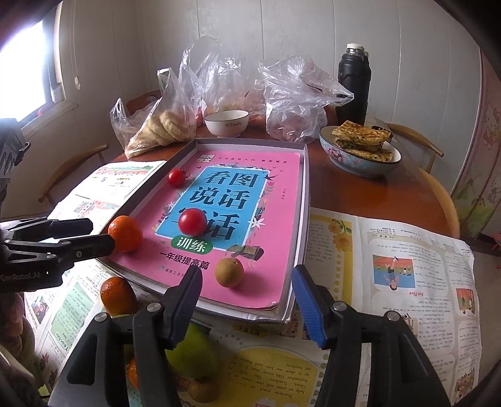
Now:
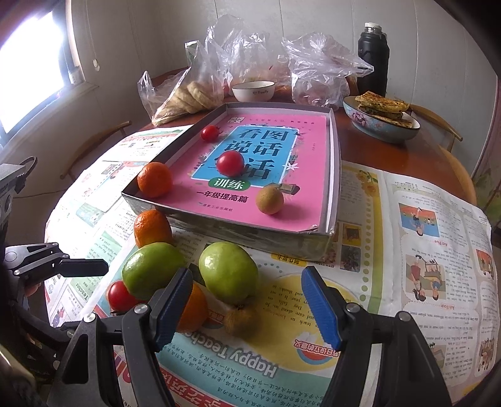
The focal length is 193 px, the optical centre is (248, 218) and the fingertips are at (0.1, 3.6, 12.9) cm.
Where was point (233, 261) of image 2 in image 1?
[190, 347]
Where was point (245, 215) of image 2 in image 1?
[205, 286]
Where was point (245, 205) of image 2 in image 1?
[206, 274]
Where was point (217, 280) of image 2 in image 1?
[177, 362]
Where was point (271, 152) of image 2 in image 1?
[237, 204]
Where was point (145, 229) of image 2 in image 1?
[110, 299]
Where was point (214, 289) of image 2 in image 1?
[175, 366]
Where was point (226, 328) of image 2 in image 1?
[191, 394]
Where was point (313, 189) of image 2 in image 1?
[277, 253]
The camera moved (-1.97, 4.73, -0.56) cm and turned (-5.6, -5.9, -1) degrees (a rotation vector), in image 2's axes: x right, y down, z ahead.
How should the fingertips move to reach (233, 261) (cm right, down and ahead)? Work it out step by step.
Same point in image 1: (190, 347)
Lens distortion: too large to triangulate
Depth by eye ≈ 12.2 cm
Right of the camera = (x - centre x) × depth / focal length = (233 - 248) × 12.2 / 193 = -0.9 cm
Down from the camera = (y - centre y) × depth / focal length = (261 - 218) × 12.2 / 193 = 2.7 cm
Offset = (right, down, depth) - fingertips = (-0.9, 2.7, 12.2) - (0.1, 3.6, 12.9) = (-1.0, -0.9, -0.7) cm
Between the fingers? maybe
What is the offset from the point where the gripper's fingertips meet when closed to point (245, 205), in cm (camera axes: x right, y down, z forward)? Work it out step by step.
Same point in image 1: (206, 274)
Lens distortion: small
Without the rotation = (206, 274) rotated by (5.6, 5.9, 1) degrees = (226, 253)
Parallax in y = 253 - 205 = 48 px
Pixels from centre = 253 - 218 = 35 px
Depth = (focal length × move down - pixels from centre × move ahead) / parallax = (193 × 4.73 - 35 × (-0.56)) / 48 = (912.89 - (-19.6)) / 48 = 932.49 / 48 = 19.4 cm
Right of the camera = (x - centre x) × depth / focal length = (245 - 248) × 19.4 / 193 = -0.3 cm
Down from the camera = (y - centre y) × depth / focal length = (205 - 218) × 19.4 / 193 = -1.3 cm
Offset = (right, down, depth) - fingertips = (-0.3, -1.3, 19.4) - (0.1, 3.6, 12.9) = (-0.4, -4.9, 6.5) cm
Between the fingers? no
